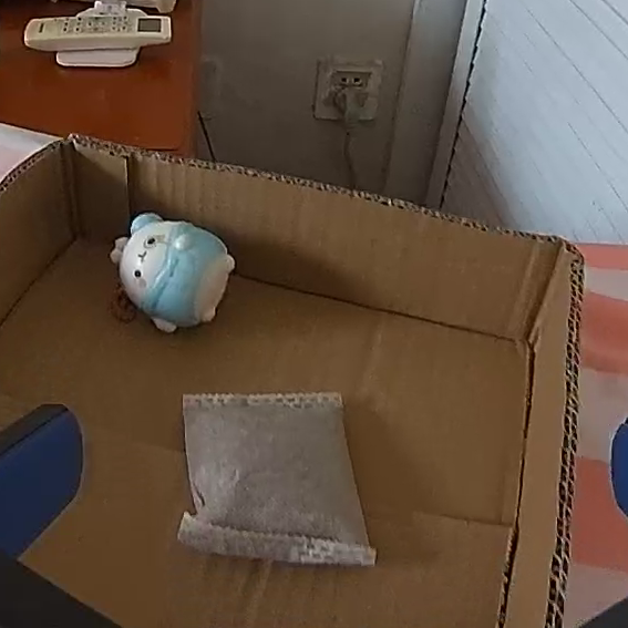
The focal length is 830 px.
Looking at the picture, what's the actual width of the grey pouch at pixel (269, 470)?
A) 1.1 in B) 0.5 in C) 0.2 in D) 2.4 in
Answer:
D
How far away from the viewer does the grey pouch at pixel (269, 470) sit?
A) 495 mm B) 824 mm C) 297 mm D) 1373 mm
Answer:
C
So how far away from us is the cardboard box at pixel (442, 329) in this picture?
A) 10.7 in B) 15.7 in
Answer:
B
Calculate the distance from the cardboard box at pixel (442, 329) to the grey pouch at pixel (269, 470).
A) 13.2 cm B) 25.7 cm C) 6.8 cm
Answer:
A
